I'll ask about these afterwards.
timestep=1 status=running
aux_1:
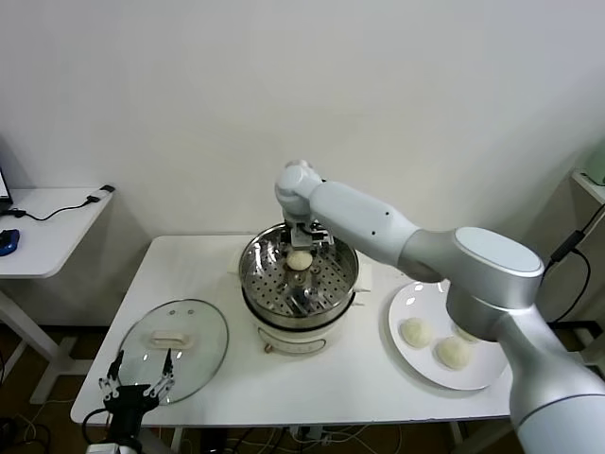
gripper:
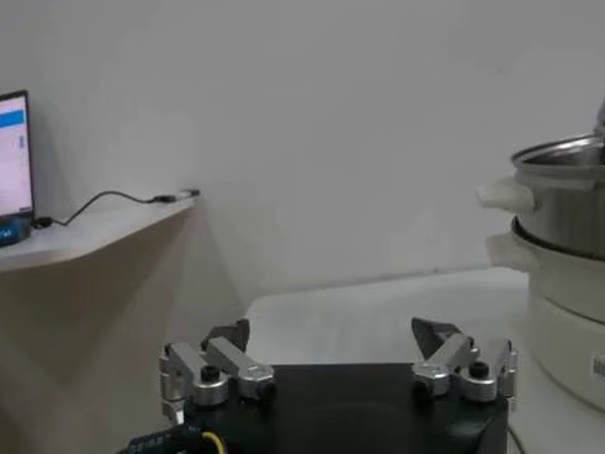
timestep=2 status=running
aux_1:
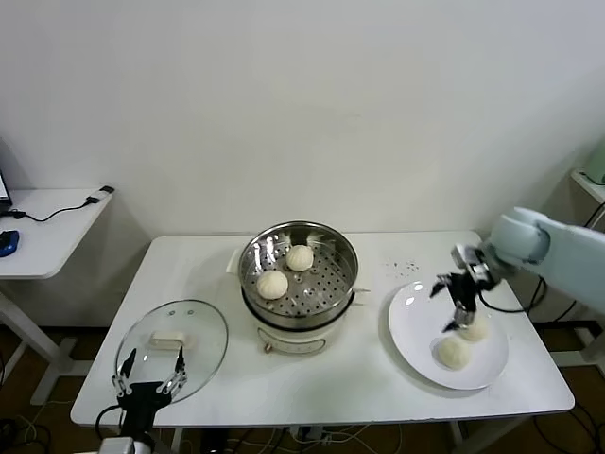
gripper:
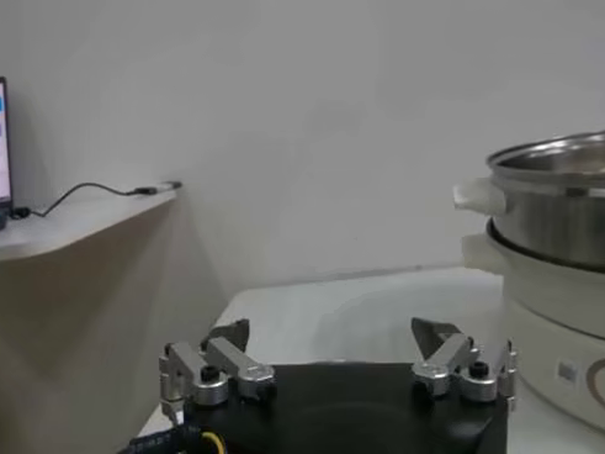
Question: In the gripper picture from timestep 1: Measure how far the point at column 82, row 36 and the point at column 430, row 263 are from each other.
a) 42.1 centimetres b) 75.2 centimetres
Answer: b

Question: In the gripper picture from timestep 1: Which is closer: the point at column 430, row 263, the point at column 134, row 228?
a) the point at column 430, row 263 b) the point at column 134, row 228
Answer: b

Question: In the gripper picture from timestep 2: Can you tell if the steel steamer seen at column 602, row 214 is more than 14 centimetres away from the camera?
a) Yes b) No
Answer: a

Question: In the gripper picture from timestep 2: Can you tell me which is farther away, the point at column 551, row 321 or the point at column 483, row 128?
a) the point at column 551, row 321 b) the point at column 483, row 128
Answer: b

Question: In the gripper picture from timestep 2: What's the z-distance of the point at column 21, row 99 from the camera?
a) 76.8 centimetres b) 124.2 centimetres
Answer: a

